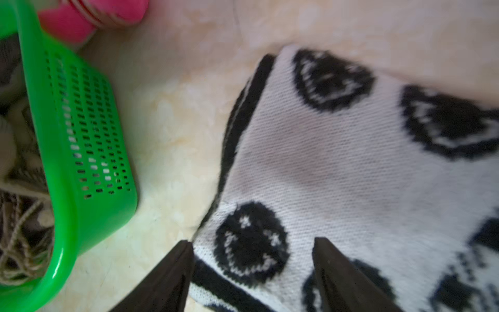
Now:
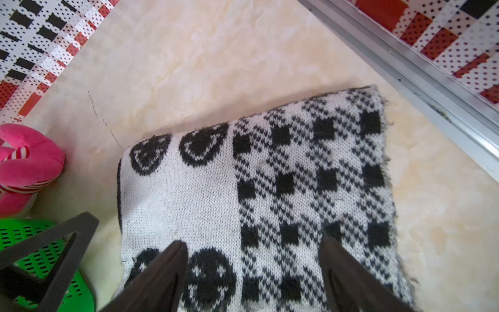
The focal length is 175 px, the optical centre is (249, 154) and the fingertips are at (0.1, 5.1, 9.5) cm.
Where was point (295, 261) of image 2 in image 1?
out of view
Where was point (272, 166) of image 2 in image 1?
out of view
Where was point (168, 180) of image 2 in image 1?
[353, 139]
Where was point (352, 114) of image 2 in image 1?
out of view
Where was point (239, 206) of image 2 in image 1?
[463, 248]
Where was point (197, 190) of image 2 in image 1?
[404, 186]
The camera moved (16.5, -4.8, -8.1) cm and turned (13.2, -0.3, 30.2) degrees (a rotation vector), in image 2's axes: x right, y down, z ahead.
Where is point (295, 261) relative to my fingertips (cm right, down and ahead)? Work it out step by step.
In image 1: out of view, so can't triangulate
Estimated depth ~ 16.9 cm
Right of the camera ~ 4.5 cm
Down from the camera ~ 9.7 cm
Offset = (right, down, depth) - fingertips = (4.5, 9.7, 16.9) - (0.1, 5.1, 9.5) = (4.4, 4.6, 7.4) cm
Between the fingers? no
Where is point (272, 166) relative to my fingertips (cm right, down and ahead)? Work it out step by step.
In image 1: out of view, so can't triangulate
Estimated depth ~ 17.7 cm
Right of the camera = (x - centre x) * depth / focal length = (272 - 249) * 17.7 / 175 = 2.3 cm
Down from the camera = (y - centre y) * depth / focal length = (166 - 154) * 17.7 / 175 = 1.2 cm
Offset = (right, down, depth) - fingertips = (2.3, 1.2, 17.7) - (0.1, 5.1, 9.5) = (2.2, -3.9, 8.2) cm
Between the fingers? no
